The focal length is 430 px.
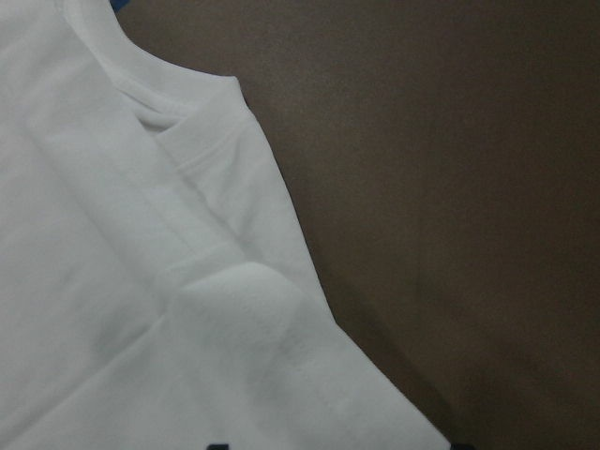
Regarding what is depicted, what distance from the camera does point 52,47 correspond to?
22.6 centimetres

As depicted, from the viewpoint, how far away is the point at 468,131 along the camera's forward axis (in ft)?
0.612

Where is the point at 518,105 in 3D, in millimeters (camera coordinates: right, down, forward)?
(93, -51, 185)

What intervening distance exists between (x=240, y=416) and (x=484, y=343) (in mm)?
97

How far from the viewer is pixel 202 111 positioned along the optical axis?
21.0cm

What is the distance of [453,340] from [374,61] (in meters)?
0.130

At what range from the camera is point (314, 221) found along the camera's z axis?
7.45 inches

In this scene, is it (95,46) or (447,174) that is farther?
(95,46)

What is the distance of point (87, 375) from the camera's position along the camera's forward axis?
18.7 cm

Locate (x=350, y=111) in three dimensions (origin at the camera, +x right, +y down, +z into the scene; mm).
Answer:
(23, -52, 201)

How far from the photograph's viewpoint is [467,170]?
0.182 metres

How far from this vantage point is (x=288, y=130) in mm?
205

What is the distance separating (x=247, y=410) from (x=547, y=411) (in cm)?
10.8

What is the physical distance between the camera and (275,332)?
0.171 m

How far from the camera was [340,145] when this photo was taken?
0.197m

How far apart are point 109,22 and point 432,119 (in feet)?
0.616

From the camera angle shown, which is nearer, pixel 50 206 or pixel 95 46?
pixel 50 206

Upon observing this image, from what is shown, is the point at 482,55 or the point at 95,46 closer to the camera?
the point at 482,55

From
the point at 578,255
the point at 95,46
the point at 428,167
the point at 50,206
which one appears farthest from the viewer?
the point at 95,46

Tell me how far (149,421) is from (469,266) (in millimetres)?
143

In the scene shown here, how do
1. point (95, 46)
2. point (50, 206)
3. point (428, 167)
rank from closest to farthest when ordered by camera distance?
point (428, 167)
point (50, 206)
point (95, 46)

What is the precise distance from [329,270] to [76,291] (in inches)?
4.60

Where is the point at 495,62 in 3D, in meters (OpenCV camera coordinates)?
(0.087, -0.072, 0.193)
